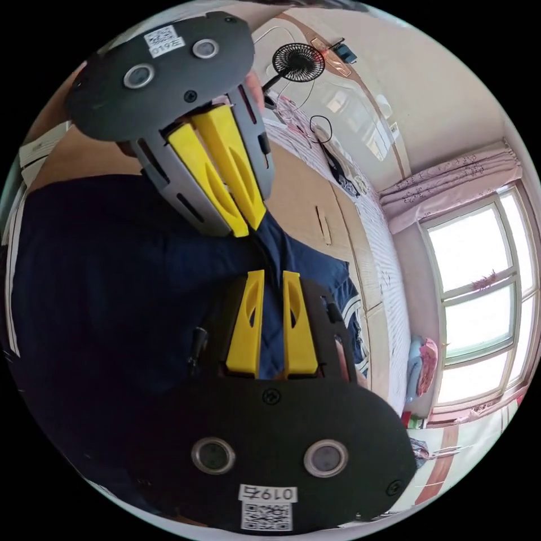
<question>How do the point at x=399, y=237 and the point at x=142, y=296 compare, which is closer to the camera?</question>
<answer>The point at x=142, y=296</answer>
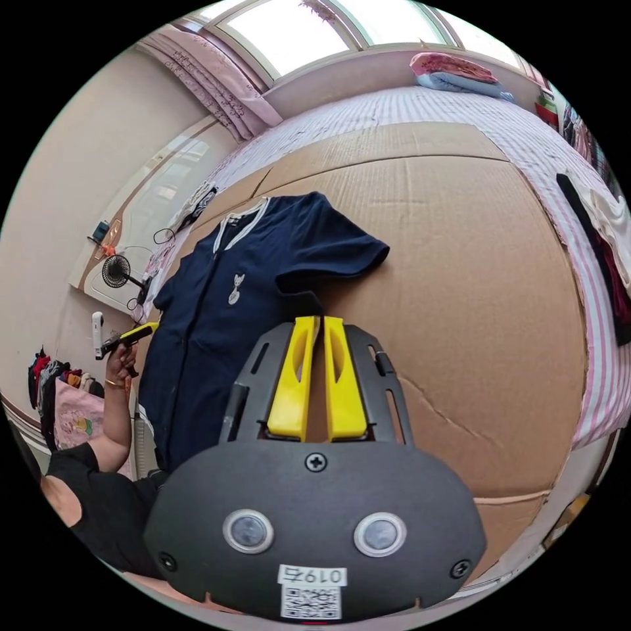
<question>How do the point at x=203, y=432 and the point at x=252, y=183 compare, which is closer to the camera?</question>
<answer>The point at x=203, y=432</answer>
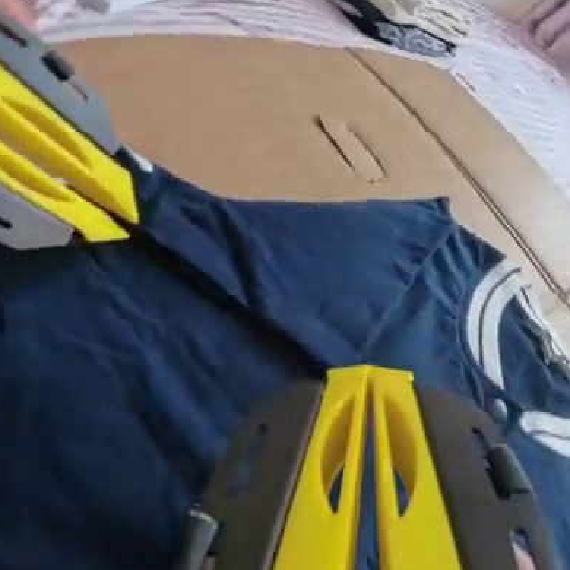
<question>How do the point at x=117, y=98 and the point at x=465, y=67 compare, which is closer to the camera?</question>
<answer>The point at x=117, y=98</answer>
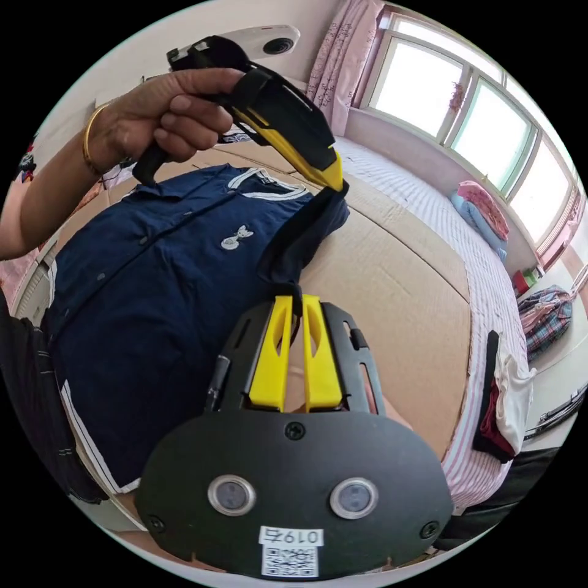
<question>How do the point at x=443, y=233 and the point at x=342, y=258 compare, which is closer to the camera?</question>
<answer>The point at x=342, y=258</answer>
